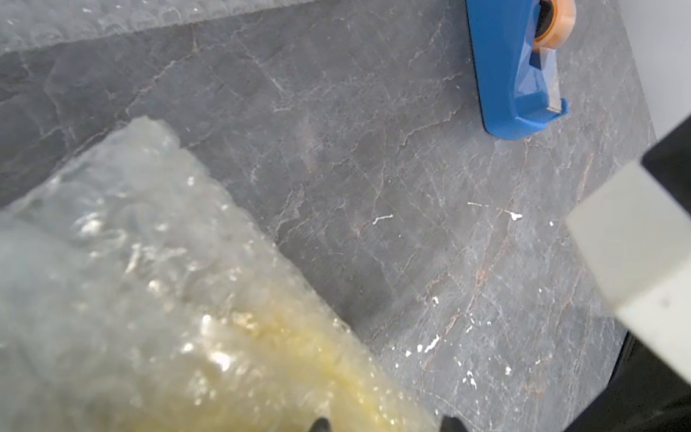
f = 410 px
which nearer pixel x=48, y=157 vs pixel x=469, y=221: Pixel x=48, y=157
which nearer pixel x=200, y=123 vs the blue tape dispenser near x=517, y=38: Pixel x=200, y=123
which nearer pixel x=506, y=86 vs pixel x=361, y=244: Pixel x=361, y=244
which nearer pixel x=508, y=30 vs pixel x=630, y=140: Pixel x=508, y=30
dist the blue tape dispenser near x=517, y=38 to pixel x=48, y=157: 10.3 inches
